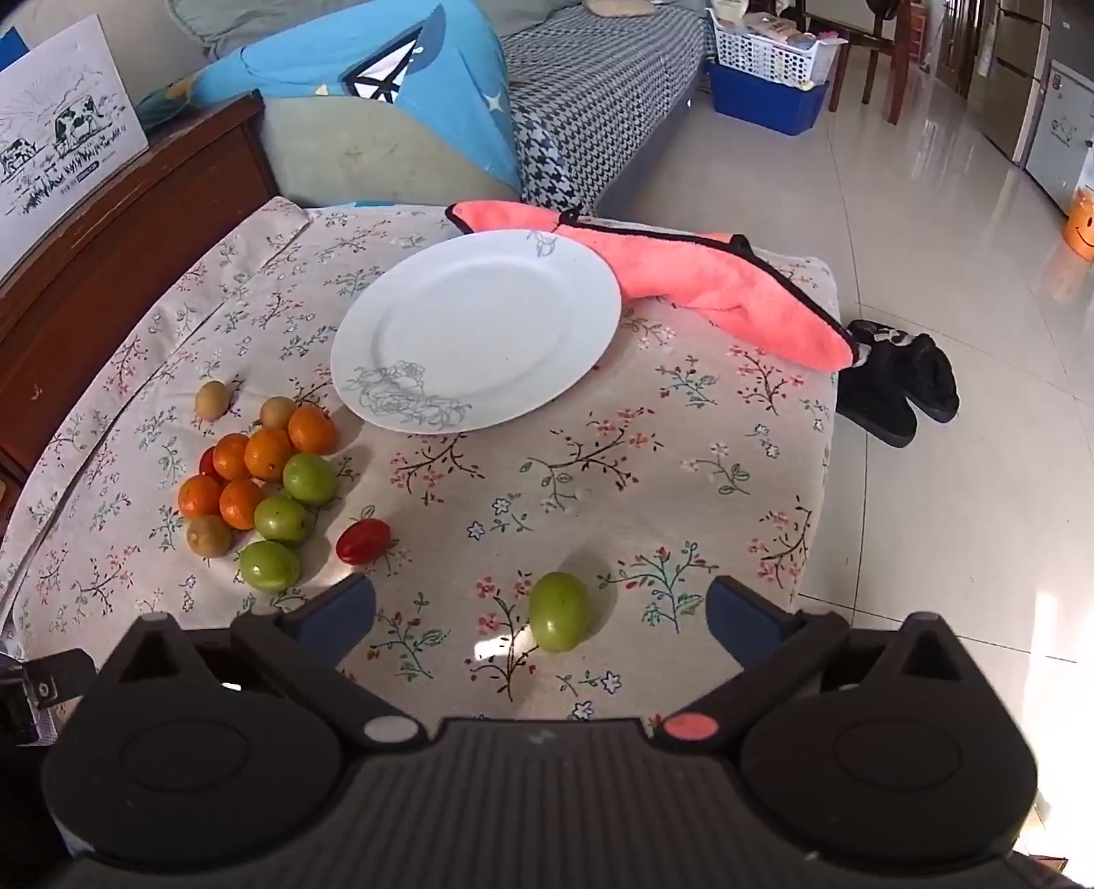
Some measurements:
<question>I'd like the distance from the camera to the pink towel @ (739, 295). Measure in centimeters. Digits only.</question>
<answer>30.3</answer>
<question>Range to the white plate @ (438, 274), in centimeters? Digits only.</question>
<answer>37.9</answer>
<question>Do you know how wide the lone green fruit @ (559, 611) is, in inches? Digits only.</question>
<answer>1.1</answer>
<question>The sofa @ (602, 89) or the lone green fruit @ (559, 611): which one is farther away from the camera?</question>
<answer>sofa</answer>
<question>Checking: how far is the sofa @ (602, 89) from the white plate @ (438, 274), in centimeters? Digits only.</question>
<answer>56.8</answer>
